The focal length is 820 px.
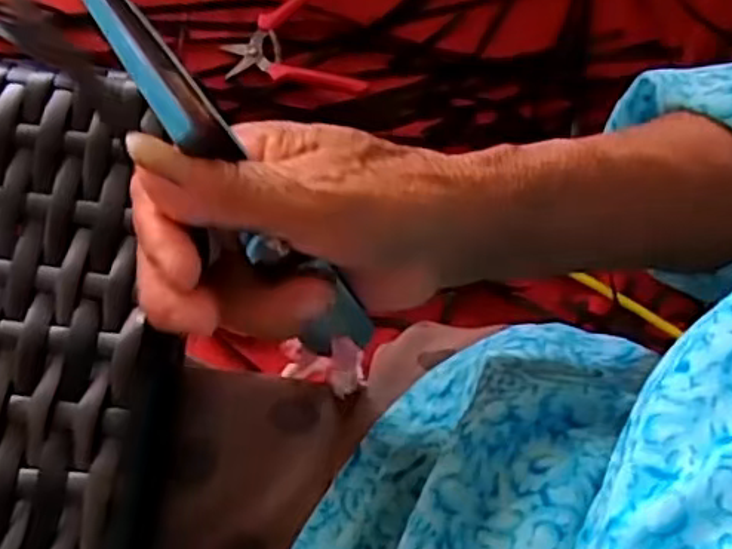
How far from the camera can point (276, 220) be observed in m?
0.243

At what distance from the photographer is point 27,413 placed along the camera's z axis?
0.897ft

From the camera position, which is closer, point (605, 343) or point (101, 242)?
point (101, 242)

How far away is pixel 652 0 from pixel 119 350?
2.514 ft

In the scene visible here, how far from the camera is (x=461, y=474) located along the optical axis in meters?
0.287

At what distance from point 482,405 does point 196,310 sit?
4.64 inches

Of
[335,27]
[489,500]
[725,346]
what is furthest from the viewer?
[335,27]

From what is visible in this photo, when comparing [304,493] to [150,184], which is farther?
[304,493]

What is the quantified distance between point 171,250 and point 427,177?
0.084m

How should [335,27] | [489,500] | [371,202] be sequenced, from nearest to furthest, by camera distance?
[371,202]
[489,500]
[335,27]

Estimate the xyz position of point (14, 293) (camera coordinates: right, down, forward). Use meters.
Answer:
(-0.124, 0.006, 0.285)

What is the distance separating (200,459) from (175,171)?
12.4 centimetres

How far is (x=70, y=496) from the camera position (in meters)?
0.268

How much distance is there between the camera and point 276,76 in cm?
77.6

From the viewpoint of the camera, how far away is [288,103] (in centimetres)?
76.4

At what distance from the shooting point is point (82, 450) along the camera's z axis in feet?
0.892

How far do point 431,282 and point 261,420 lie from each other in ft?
0.302

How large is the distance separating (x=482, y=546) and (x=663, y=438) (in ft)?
0.293

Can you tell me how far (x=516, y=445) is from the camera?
29.9 cm

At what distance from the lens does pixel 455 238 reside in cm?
27.4

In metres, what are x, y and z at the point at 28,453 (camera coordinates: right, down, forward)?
(-0.111, 0.058, 0.270)

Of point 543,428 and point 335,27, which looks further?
point 335,27

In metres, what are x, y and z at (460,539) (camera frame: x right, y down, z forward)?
(0.031, 0.087, 0.280)
